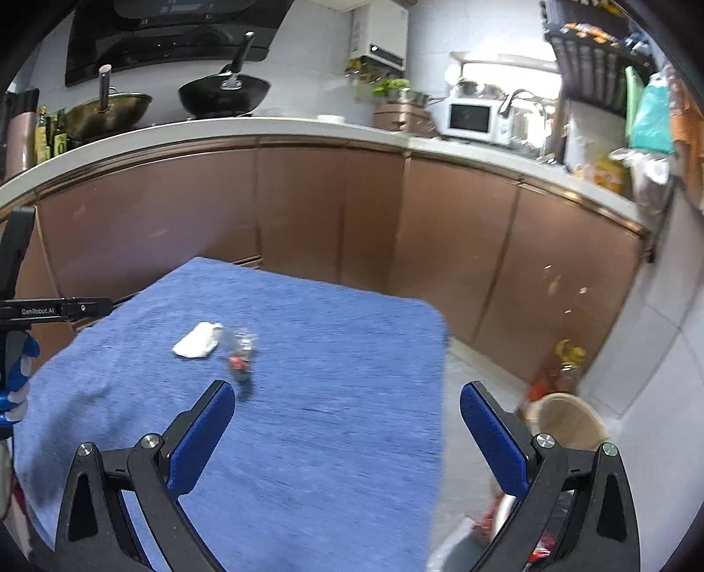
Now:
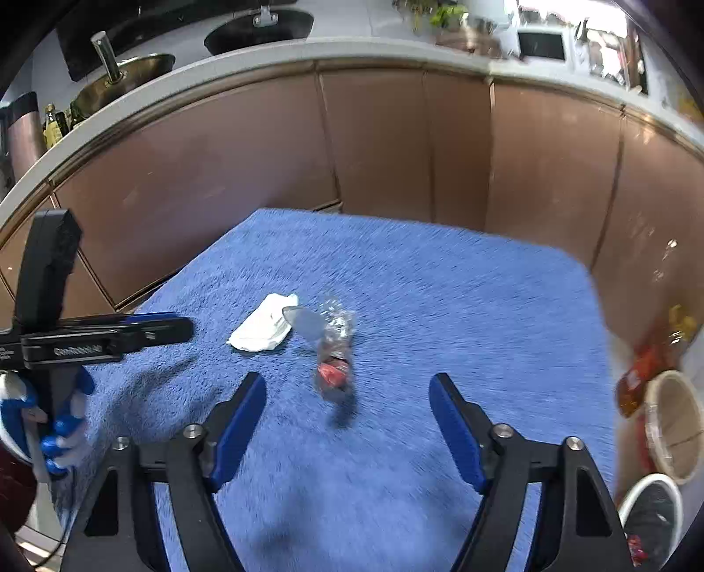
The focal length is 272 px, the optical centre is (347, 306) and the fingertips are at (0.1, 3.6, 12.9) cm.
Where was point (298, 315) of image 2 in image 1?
[222, 334]
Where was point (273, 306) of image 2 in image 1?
[204, 329]
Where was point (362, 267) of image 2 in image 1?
[266, 309]
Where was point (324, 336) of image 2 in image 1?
[236, 348]
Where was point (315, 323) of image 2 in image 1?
[232, 340]
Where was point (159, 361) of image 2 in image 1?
[120, 361]
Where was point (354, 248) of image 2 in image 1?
[263, 295]
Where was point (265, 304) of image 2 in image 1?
[198, 327]
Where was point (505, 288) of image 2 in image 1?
[363, 326]
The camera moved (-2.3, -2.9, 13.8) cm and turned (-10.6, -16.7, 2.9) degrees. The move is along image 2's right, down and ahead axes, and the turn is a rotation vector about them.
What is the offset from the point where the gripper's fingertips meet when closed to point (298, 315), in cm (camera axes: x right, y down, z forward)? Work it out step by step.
Same point in image 1: (222, 334)
Lens distortion: too large to triangulate
Depth ≈ 21.4 cm
Right of the camera = (x - centre x) * depth / focal length = (298 - 347) * 21.4 / 272 = -3.9 cm
Down from the camera = (y - centre y) * depth / focal length = (315 - 306) * 21.4 / 272 = 0.7 cm
From the fingertips = (right, down, depth) - fingertips = (-3.9, 0.7, 21.4) - (0.1, 3.6, 12.9) = (-4.0, -2.9, 8.5) cm
If I closed now, would that point be between the fingertips? no
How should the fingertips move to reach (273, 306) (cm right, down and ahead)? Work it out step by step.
Same point in image 1: (204, 329)
Lens distortion: too large to triangulate
Depth ≈ 26.7 cm
Right of the camera ≈ -7.5 cm
Down from the camera ≈ 0.0 cm
From the fingertips = (right, down, depth) - fingertips = (-7.5, 0.0, 26.7) - (0.1, 3.6, 12.9) = (-7.6, -3.6, 13.8) cm
If I closed now, would that point be between the fingertips? no
